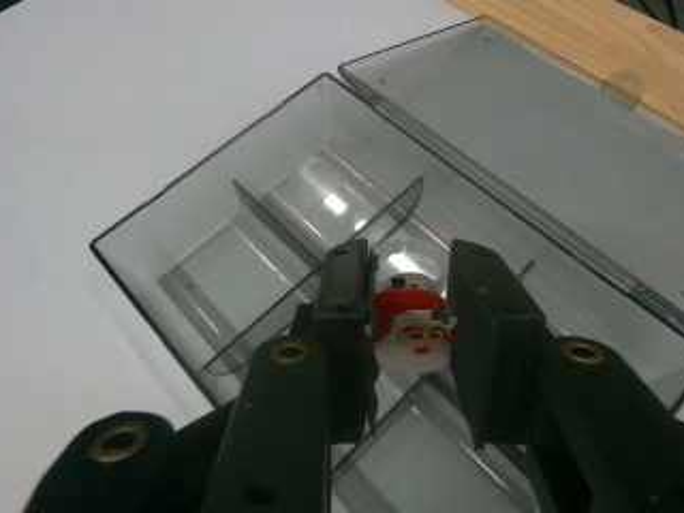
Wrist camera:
**Question:** Which of the surface at <424, 22> or the surface at <257, 229> is the shorter distance from the camera?
**Answer:** The surface at <257, 229>.

**Question:** Estimate the true distance between the surface at <424, 22> and the surface at <167, 172>.
**Answer:** Roughly 181 mm.

**Question:** Could you estimate how far the surface at <473, 296> is from the camera?
**Answer:** Roughly 81 mm.

**Question:** Say which is nearer to the lens: the surface at <99, 360> or the surface at <167, 172>.
**Answer:** The surface at <99, 360>.

**Question:** Give me the direct distance from the surface at <257, 229> to the surface at <240, 227>.
**Answer:** Roughly 8 mm.

